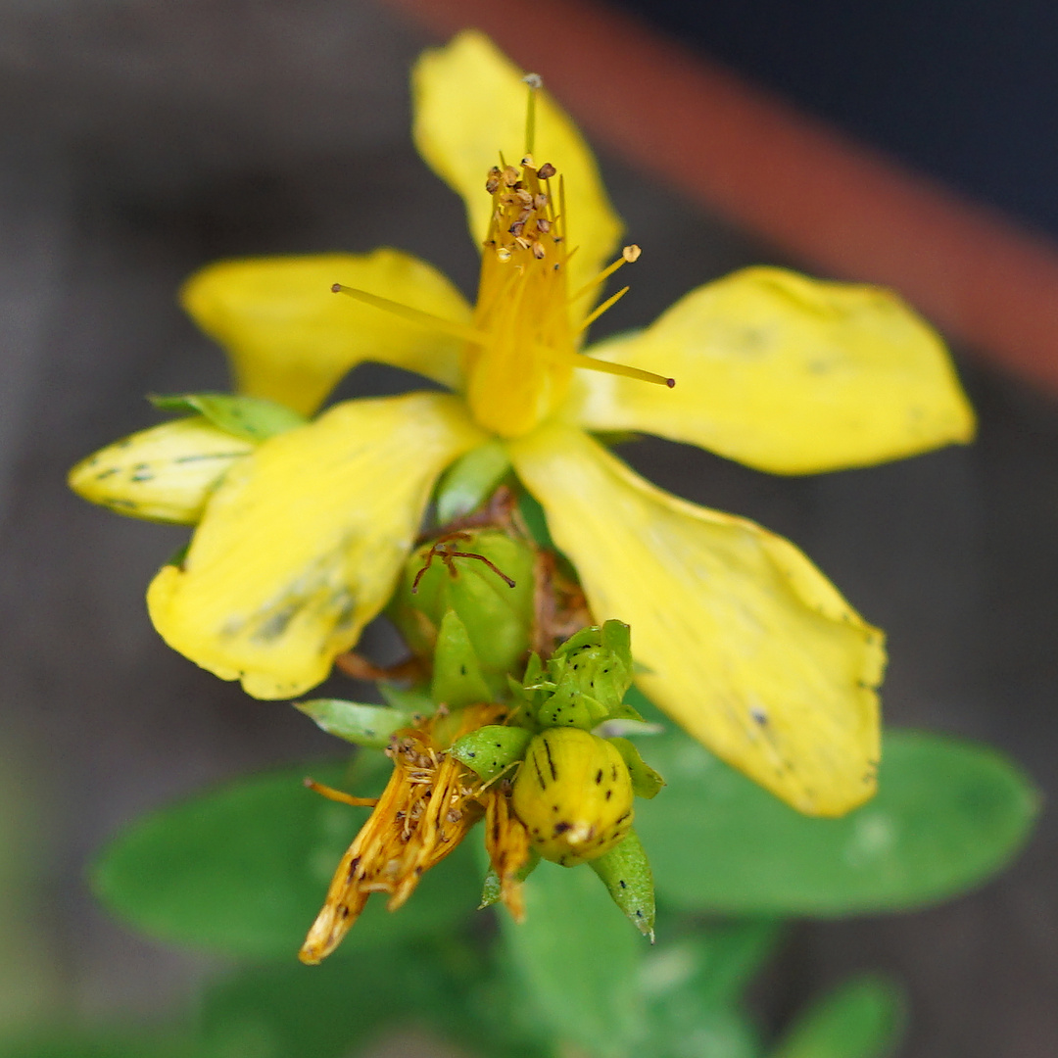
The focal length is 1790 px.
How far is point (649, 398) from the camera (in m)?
0.05
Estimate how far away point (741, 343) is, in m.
0.06
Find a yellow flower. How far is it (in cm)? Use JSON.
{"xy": [542, 408], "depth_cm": 5.3}
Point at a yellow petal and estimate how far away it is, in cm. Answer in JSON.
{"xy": [784, 375], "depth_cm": 5.4}
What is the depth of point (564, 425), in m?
0.05
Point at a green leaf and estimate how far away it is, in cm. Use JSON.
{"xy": [845, 855], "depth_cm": 5.8}
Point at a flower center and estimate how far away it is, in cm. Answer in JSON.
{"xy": [521, 303], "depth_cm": 5.0}
